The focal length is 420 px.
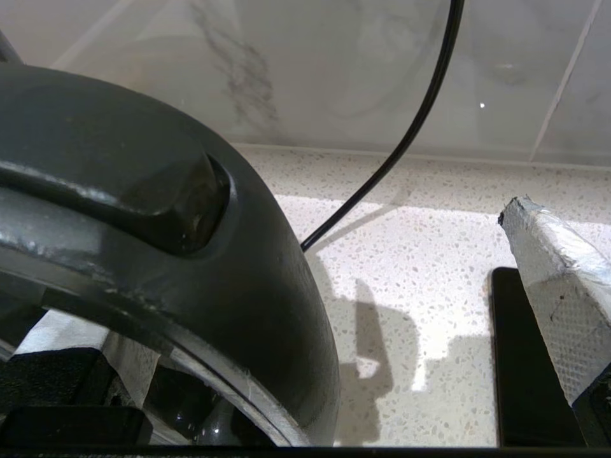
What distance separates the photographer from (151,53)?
0.970ft

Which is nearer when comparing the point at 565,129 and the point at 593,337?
the point at 593,337

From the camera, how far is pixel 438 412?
24.1cm

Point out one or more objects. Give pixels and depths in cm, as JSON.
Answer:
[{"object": "white speckled table", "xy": [413, 266], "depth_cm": 30.6}]

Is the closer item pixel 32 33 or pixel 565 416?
pixel 565 416

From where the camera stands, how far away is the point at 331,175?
342 mm

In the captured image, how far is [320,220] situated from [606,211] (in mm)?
217

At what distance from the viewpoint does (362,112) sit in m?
0.299

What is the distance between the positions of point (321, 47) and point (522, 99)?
13.5 centimetres

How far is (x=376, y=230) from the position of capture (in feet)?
1.087

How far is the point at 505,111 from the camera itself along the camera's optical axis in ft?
0.905

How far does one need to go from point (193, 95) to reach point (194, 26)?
55mm

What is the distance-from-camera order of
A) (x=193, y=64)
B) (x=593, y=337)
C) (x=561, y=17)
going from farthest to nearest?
(x=193, y=64)
(x=561, y=17)
(x=593, y=337)

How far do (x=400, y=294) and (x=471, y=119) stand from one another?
13.3 centimetres

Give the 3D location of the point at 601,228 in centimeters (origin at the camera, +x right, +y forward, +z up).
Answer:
(22.3, 30.5, 0.0)

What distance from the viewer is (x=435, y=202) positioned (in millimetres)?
332

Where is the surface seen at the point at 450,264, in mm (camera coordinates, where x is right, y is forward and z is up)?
(107, 304, -26)

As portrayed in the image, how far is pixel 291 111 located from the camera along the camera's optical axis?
0.312 m
